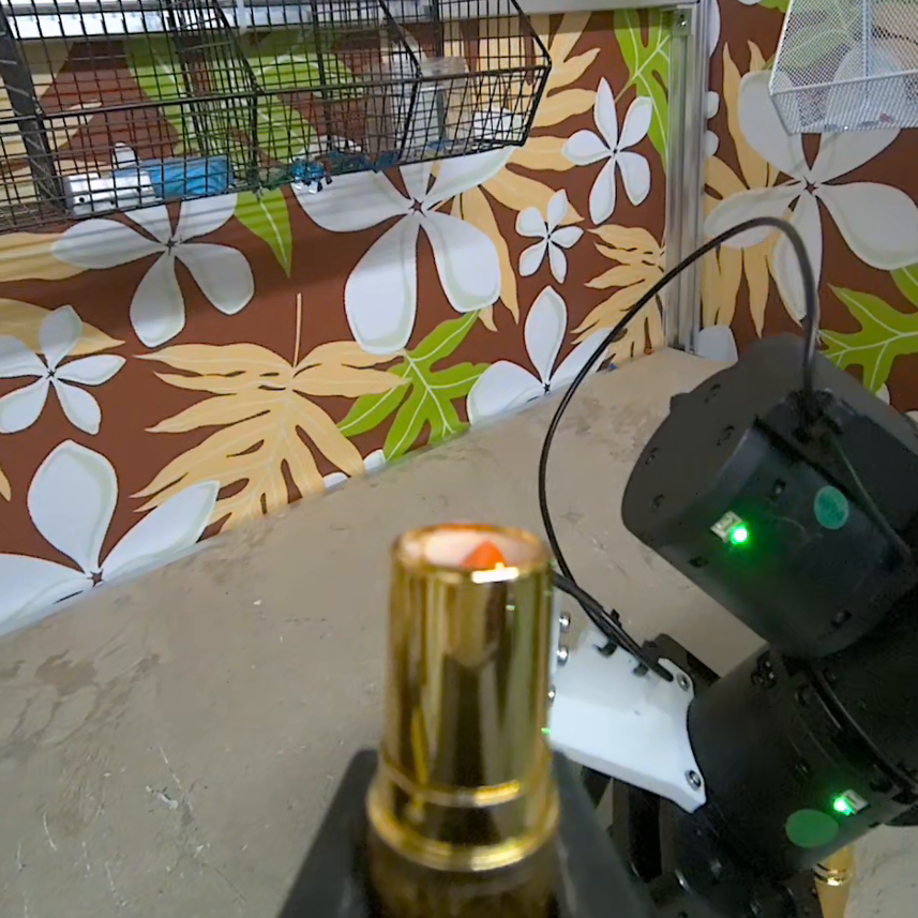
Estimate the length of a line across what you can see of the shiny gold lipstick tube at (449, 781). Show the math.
Physical span ~ 1.7 cm
Edge pixels: (374, 781), (552, 781)
Span in pixels = 552 - 374 = 178 px
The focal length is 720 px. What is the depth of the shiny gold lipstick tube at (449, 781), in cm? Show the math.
Distance = focal length * physical span / span in pixels = 720 * 1.7 / 178 = 6.9 cm
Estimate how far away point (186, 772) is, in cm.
40.6
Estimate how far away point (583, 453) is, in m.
0.69
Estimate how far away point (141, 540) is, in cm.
62.0
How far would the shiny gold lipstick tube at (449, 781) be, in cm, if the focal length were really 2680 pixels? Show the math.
Distance = focal length * physical span / span in pixels = 2680 * 1.7 / 178 = 25.6 cm
